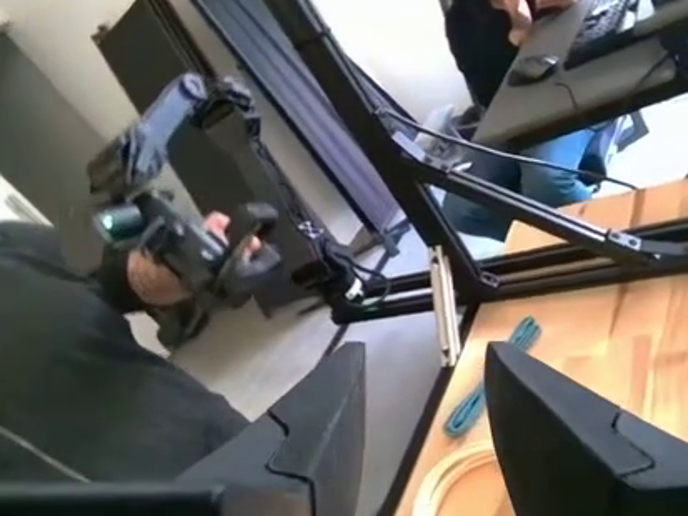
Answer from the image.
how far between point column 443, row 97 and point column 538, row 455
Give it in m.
About 3.235 m, straight-line.
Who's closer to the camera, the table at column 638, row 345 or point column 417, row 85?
Closer: the table at column 638, row 345
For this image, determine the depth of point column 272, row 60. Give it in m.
It's 2.882 m away.
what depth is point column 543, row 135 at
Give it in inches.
About 36.6 in from the camera.
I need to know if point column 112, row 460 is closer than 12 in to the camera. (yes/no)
no
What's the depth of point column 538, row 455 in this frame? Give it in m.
About 0.076 m from the camera.
